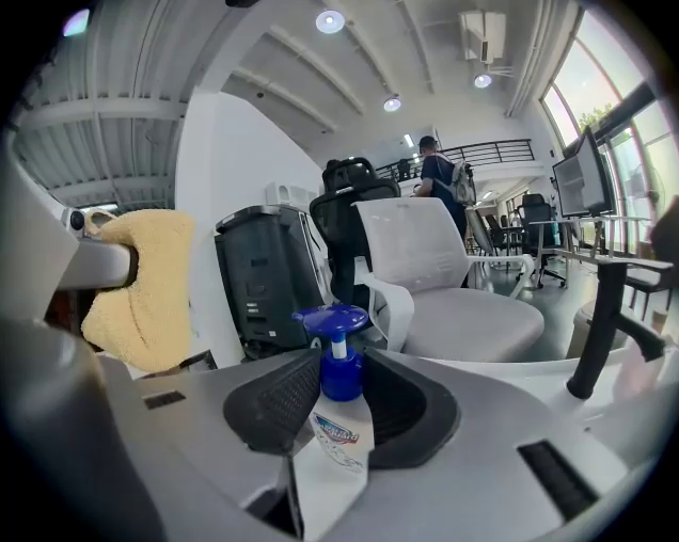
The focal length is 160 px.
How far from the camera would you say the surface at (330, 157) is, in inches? I'd estimate 217.8 inches.
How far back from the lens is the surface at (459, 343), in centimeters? Its depth is about 29.1 centimeters.
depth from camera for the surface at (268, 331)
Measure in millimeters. It's about 947 millimeters away.
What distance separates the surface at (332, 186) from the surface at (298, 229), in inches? Approximately 14.7 inches.
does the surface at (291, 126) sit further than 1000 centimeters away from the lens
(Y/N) N.
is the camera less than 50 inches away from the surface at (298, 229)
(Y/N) Y.
